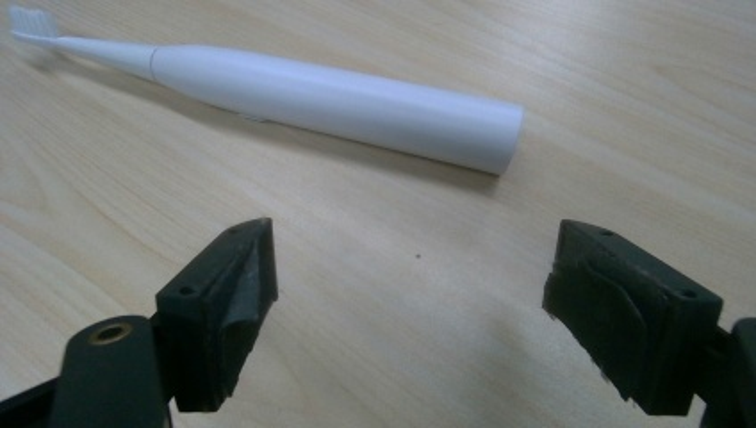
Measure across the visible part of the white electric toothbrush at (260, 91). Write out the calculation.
Physical size ≈ 2.5 cm
Endpoints: (254, 117), (269, 56)
Size in the image = sqrt((269 - 254)^2 + (117 - 56)^2) = 63 px
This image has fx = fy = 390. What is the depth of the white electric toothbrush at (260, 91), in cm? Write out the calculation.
Depth = focal length * physical size / size in the image = 390 * 2.5 / 63 = 15.5 cm
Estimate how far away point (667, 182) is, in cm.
15.8
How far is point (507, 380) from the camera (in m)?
0.123
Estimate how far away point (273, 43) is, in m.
0.192
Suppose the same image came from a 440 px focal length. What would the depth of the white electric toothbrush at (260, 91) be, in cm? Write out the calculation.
Depth = focal length * physical size / size in the image = 440 * 2.5 / 63 = 17.5 cm
